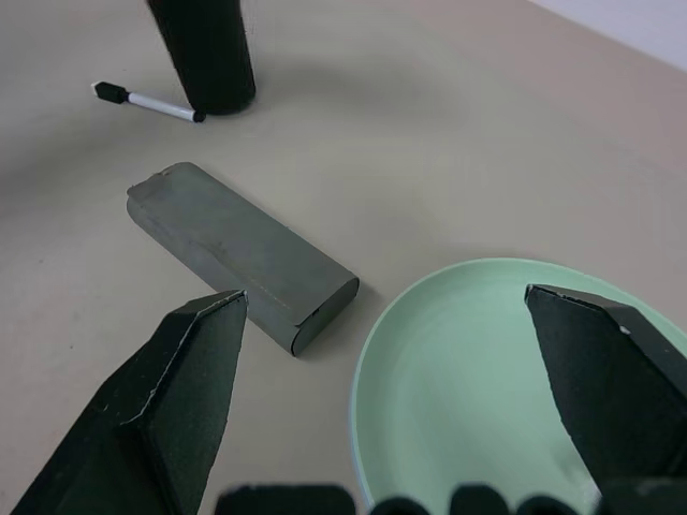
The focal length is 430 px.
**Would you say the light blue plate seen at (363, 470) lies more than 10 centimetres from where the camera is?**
Yes

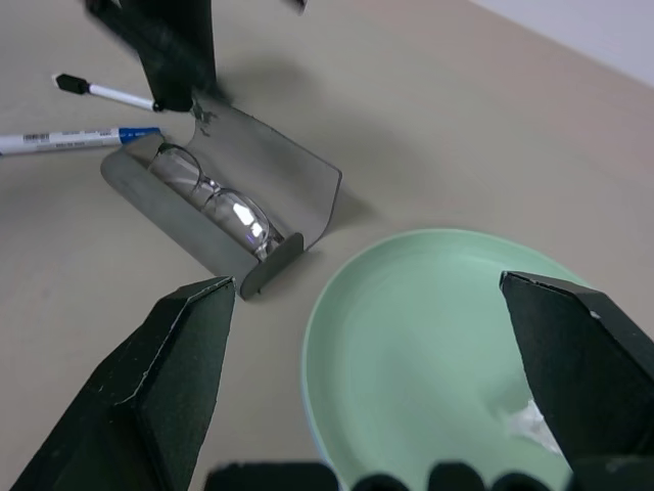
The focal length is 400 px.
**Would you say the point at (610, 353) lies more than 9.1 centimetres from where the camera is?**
No

